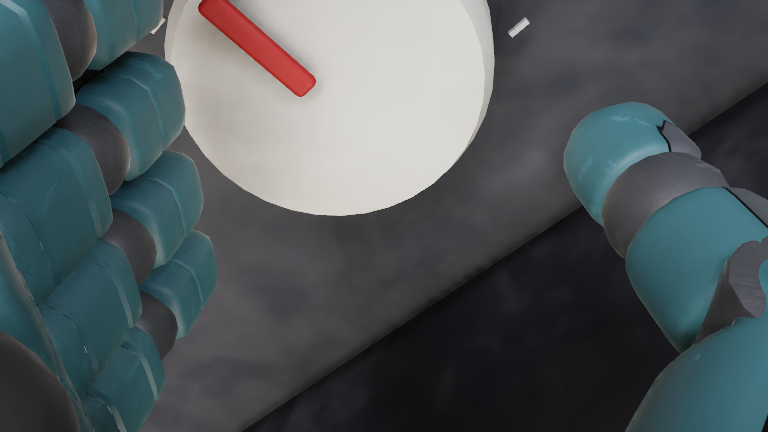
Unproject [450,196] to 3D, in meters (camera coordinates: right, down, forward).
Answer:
(0.032, -0.009, 0.310)

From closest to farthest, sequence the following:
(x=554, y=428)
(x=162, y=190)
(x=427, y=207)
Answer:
(x=162, y=190) < (x=554, y=428) < (x=427, y=207)

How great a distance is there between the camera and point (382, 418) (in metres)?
0.316

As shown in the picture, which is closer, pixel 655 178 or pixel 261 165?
pixel 655 178

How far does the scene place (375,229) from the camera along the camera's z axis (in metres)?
0.322

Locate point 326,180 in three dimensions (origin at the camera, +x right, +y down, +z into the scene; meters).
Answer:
(-0.019, -0.012, 0.215)

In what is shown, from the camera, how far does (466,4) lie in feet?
0.605

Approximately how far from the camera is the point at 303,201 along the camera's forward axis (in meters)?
0.223

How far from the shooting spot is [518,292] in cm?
29.8

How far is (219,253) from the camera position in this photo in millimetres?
332

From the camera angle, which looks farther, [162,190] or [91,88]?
[162,190]

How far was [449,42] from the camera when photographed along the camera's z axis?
0.188 m

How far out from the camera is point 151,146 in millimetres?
151

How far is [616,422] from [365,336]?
0.571ft

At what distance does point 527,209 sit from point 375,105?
14.2 cm

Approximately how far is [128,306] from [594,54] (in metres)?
0.207

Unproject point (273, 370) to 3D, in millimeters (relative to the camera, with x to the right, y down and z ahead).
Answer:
(-67, 93, 389)

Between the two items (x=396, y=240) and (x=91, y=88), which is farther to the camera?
(x=396, y=240)

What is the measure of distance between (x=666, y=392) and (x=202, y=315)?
299 mm

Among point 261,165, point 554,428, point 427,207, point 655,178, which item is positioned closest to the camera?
point 655,178

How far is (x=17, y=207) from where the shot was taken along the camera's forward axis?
11.1cm

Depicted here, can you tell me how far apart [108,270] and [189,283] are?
42mm

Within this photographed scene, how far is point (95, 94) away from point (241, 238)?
0.621 ft
